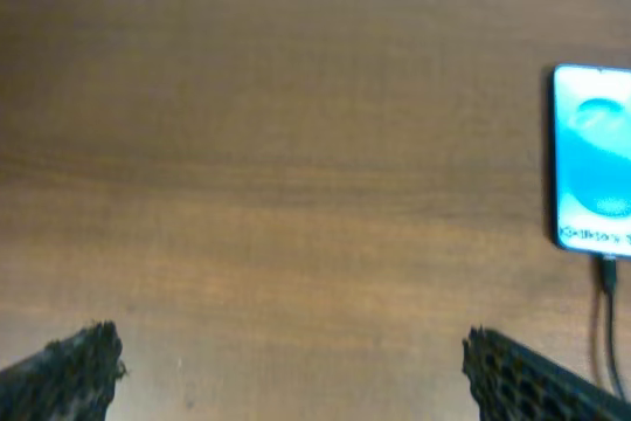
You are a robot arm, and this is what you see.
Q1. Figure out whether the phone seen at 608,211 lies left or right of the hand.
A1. right

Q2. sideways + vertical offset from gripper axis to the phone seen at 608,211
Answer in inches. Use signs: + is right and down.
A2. [9.2, 2.1]

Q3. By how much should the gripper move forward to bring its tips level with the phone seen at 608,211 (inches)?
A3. 7.3

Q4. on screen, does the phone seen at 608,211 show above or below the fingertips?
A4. above

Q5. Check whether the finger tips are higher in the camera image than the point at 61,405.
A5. yes

